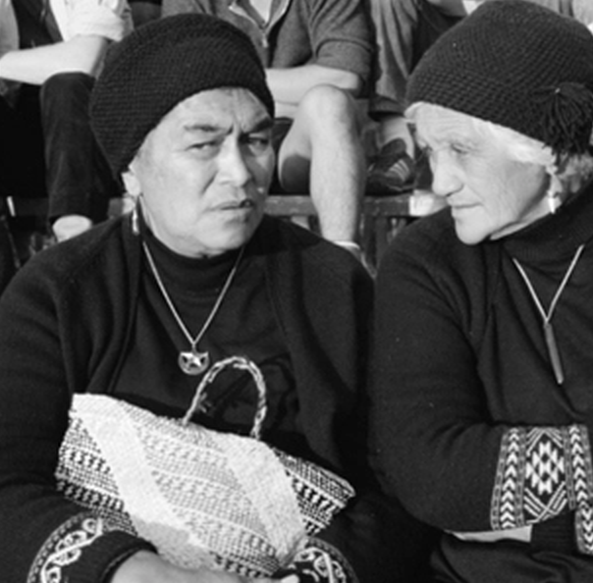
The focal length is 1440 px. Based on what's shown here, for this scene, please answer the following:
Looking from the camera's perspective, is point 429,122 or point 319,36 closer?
point 429,122

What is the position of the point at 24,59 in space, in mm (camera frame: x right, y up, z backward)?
(-764, 651, -4009)

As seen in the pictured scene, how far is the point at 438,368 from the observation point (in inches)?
95.3

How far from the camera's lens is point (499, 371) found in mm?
2458

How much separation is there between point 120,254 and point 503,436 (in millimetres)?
746

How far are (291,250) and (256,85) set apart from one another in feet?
1.02

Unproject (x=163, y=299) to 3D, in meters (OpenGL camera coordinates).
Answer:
(-0.23, -0.01, -2.53)

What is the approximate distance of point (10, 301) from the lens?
2480mm

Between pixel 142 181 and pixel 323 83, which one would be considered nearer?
pixel 142 181

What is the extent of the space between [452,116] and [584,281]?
362 mm

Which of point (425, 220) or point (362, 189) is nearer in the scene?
point (425, 220)

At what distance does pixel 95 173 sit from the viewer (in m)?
3.80

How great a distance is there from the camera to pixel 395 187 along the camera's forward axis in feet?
12.7

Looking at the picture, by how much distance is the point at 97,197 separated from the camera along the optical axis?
3799 mm

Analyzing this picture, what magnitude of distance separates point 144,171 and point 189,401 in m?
0.41

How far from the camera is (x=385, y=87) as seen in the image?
161 inches

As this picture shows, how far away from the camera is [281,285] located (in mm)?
2538

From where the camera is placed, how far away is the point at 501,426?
7.78 ft

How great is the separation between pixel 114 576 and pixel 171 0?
7.71 ft

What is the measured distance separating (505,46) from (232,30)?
47 cm

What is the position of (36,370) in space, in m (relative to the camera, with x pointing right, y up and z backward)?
(-0.44, -0.13, -2.41)
